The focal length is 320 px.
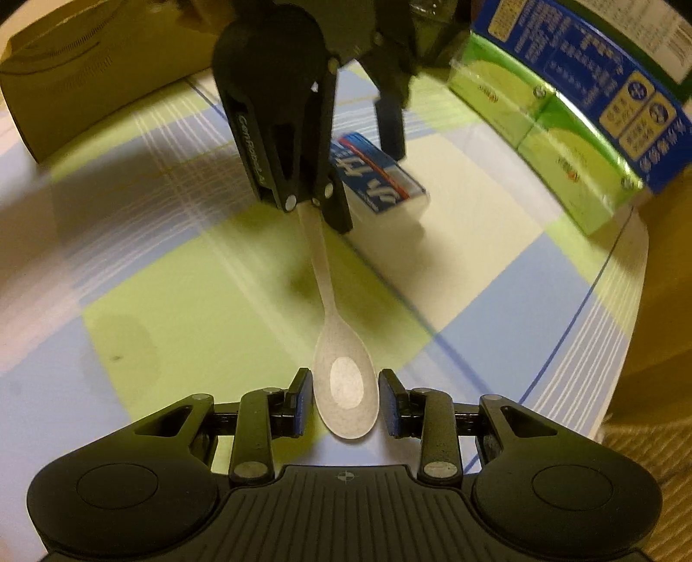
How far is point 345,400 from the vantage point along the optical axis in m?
0.15

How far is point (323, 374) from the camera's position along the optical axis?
6.27 inches

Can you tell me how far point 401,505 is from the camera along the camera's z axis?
4.8 centimetres

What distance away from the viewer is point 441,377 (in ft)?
0.61

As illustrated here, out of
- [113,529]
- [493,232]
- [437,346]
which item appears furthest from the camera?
[493,232]

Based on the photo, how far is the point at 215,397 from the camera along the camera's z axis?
156 mm

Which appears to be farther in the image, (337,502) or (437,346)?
(437,346)

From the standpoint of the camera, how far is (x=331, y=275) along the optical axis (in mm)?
200

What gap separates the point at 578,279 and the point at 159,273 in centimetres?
34.2

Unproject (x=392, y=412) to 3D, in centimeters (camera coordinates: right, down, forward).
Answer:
(1.7, 3.9, 10.7)

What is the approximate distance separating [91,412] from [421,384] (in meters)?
0.19

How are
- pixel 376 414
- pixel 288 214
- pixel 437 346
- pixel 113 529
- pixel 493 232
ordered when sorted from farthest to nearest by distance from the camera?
pixel 493 232 → pixel 288 214 → pixel 437 346 → pixel 376 414 → pixel 113 529

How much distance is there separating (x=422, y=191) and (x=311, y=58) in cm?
12.2

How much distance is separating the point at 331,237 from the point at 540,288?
17.3 cm

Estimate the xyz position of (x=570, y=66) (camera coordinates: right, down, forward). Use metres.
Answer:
(0.225, -0.232, 0.198)

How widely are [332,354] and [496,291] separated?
132 mm

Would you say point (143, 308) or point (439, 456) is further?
point (143, 308)

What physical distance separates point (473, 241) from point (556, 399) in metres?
0.14

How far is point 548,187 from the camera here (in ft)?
0.97

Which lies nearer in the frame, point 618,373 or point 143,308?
point 143,308

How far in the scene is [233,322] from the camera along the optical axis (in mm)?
175

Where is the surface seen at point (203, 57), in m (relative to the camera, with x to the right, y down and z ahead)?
(-0.161, -0.276, 0.265)

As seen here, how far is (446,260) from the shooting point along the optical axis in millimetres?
222
